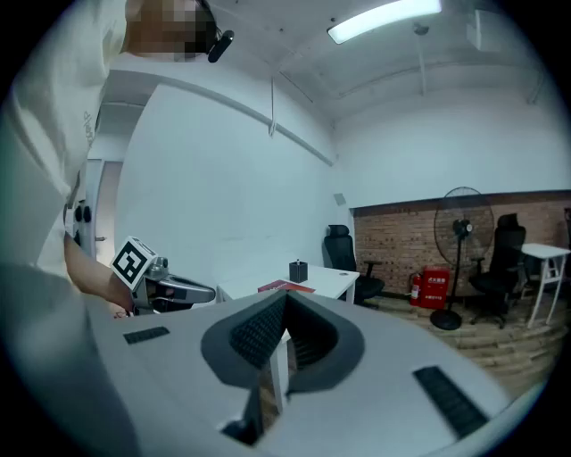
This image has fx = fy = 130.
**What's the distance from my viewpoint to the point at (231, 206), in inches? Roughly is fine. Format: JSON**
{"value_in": 34}

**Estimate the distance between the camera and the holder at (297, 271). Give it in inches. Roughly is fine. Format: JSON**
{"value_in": 32}

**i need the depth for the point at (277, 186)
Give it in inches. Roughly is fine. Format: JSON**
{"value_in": 46}

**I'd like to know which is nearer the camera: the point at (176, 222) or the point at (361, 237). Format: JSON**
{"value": "point at (176, 222)"}

